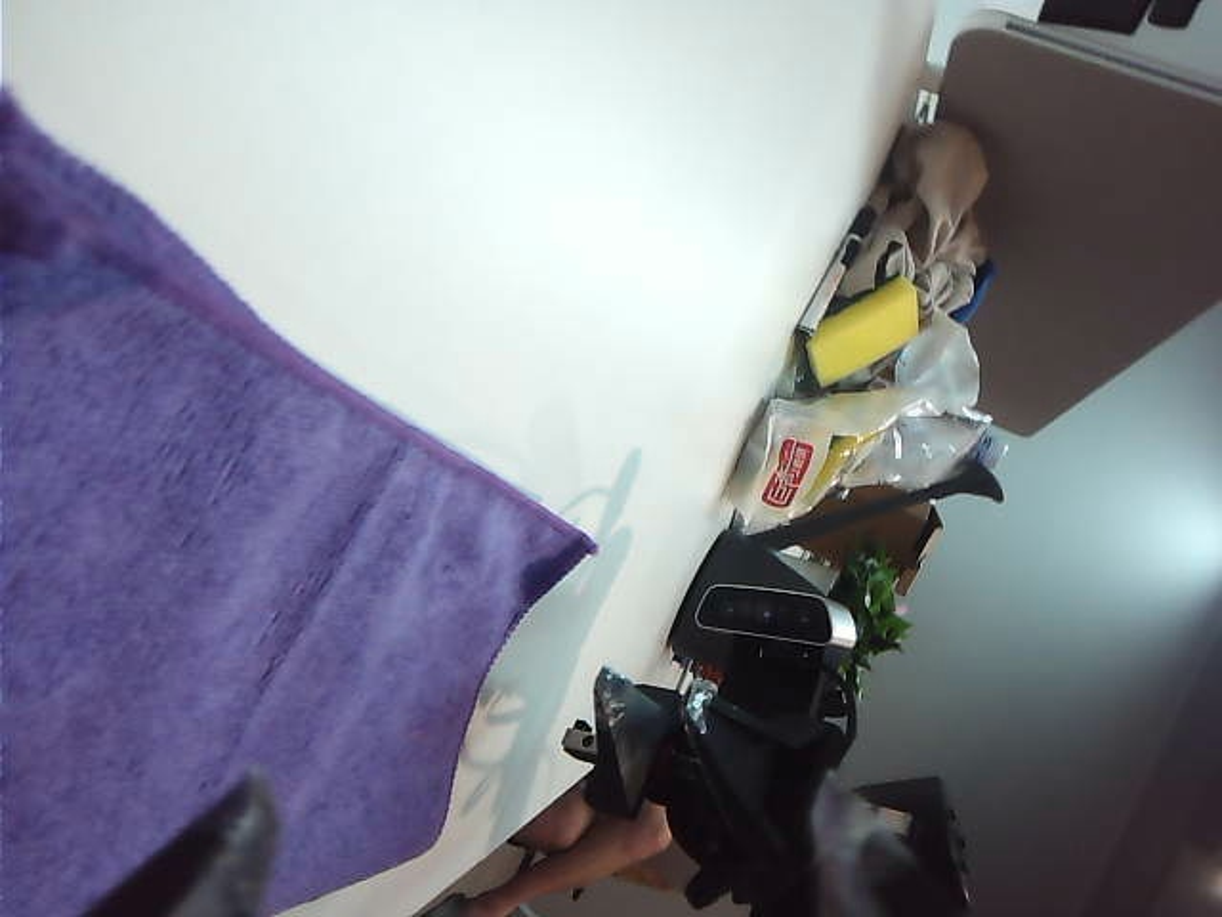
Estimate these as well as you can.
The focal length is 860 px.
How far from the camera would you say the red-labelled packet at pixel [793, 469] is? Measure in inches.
31

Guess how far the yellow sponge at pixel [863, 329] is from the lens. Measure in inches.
31

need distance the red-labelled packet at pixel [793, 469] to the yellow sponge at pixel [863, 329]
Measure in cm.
14

